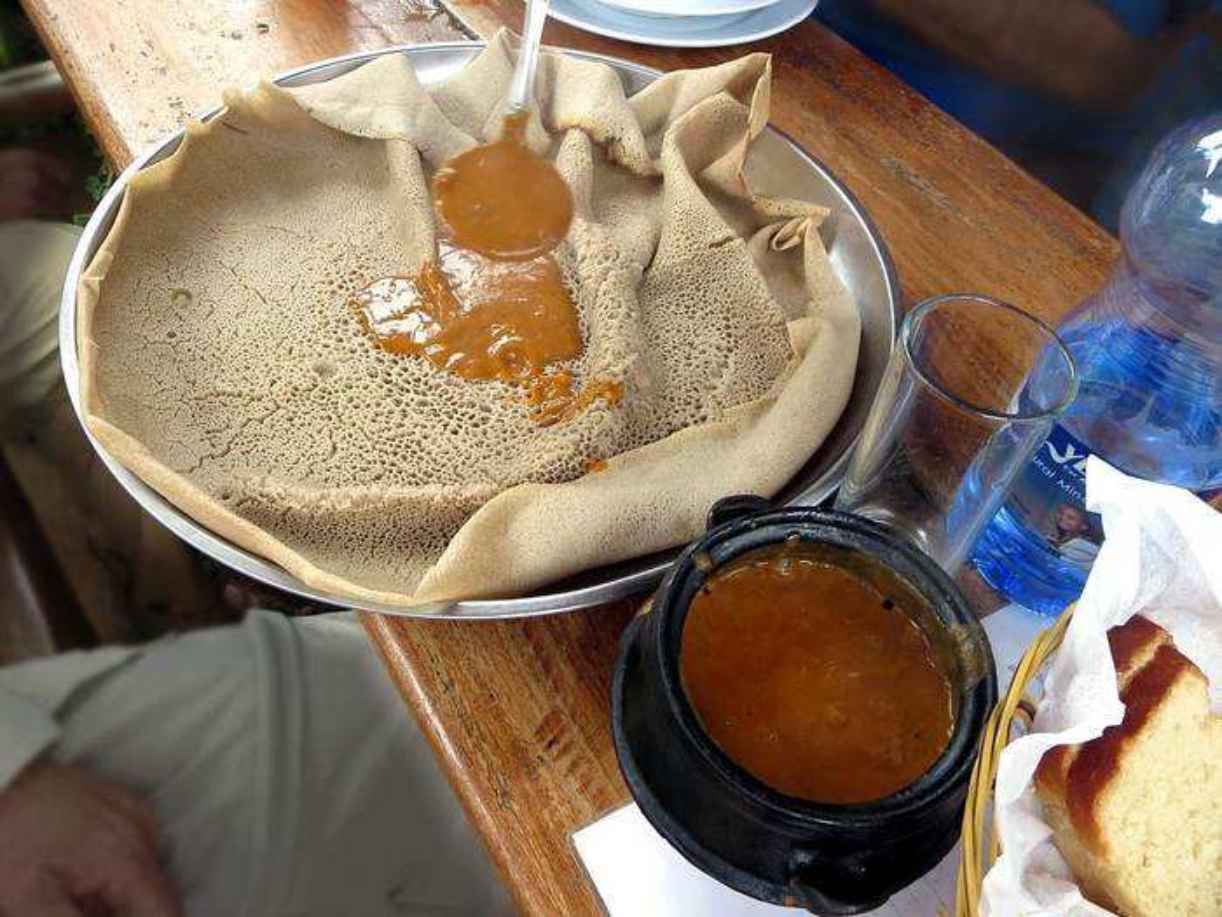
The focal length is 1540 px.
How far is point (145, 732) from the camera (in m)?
0.94
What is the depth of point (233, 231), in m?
0.84
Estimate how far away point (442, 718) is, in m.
0.70
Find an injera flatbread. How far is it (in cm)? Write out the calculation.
Pixel: (419, 434)
Opposite edges: (84, 350), (854, 308)
Size in the image = sqrt((854 - 84)**2 + (350 - 308)**2) = 771 px
Actual size ~ 39.6 cm
Distance = focal length * actual size / size in the image = 1540 * 39.6 / 771 = 79.1 cm
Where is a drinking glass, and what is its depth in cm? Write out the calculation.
Pixel: (955, 420)
Opposite edges: (896, 528), (1015, 308)
Size in the image = sqrt((1015 - 896)**2 + (528 - 308)**2) = 250 px
Actual size ~ 11.3 cm
Distance = focal length * actual size / size in the image = 1540 * 11.3 / 250 = 69.6 cm
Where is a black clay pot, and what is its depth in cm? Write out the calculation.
Pixel: (748, 806)
Opposite edges: (734, 498), (835, 914)
Size in the image = sqrt((835 - 734)**2 + (914 - 498)**2) = 428 px
Actual size ~ 16.6 cm
Distance = focal length * actual size / size in the image = 1540 * 16.6 / 428 = 59.7 cm
